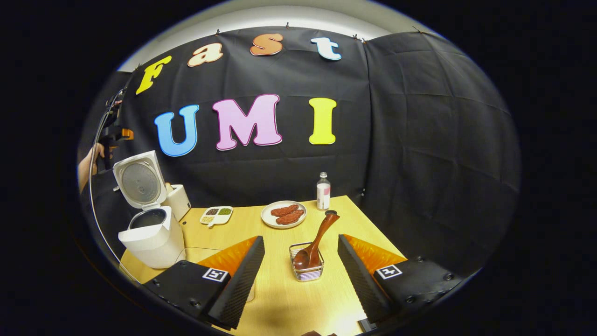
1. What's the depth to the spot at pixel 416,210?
64.5 cm
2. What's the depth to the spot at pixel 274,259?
38.9 cm
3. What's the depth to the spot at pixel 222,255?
9.1 cm
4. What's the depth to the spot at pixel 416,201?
64.6 cm
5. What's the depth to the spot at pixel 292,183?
85.8 cm
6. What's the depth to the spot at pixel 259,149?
76.0 cm
